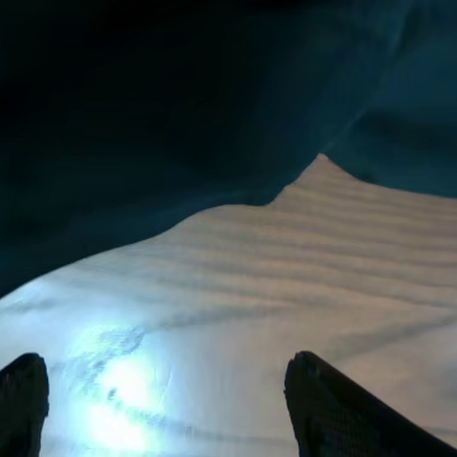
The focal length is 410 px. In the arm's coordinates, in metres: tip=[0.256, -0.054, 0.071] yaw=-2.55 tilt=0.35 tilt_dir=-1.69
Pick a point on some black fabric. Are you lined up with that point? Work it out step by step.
Black fabric: at (86, 118)
Spot straight below the gripper: (120, 272)
Error right in the picture ~ -0.012 m
Error up in the picture ~ 0.062 m
Picture right, in the arm's axes = (cos(yaw), sin(yaw)) = (cos(-2.55), sin(-2.55)) = (-0.830, -0.558)
Picture up, in the arm's axes = (-sin(yaw), cos(yaw)) = (0.558, -0.830)
Move = error right * picture right + error up * picture up = -0.012 * (-0.830, -0.558) + 0.062 * (0.558, -0.830) = (0.045, -0.045) m
Target = tip + move = (0.256, -0.054) + (0.045, -0.045) = (0.301, -0.099) m
Length of the move = sqrt(0.045**2 + (-0.045)**2) = 0.064 m
Lined up (within 0.02 m)? 0.064 >= 0.02, so no
